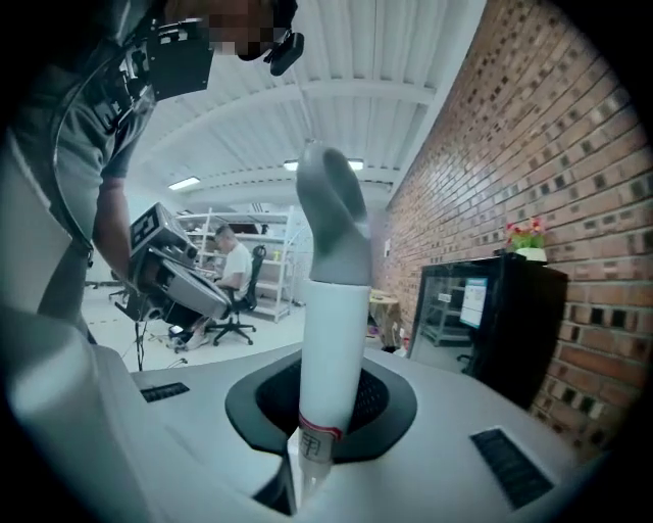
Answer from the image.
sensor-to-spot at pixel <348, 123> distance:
1.8 metres
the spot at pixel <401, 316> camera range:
1.7 metres
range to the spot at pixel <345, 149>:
2.3 metres
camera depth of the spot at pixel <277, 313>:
2.7 metres
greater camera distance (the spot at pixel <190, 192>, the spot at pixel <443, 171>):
the spot at pixel <190, 192>
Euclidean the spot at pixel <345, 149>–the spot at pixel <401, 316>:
2.7 metres
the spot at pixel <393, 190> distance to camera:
2.7 metres
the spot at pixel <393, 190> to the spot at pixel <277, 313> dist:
3.2 metres
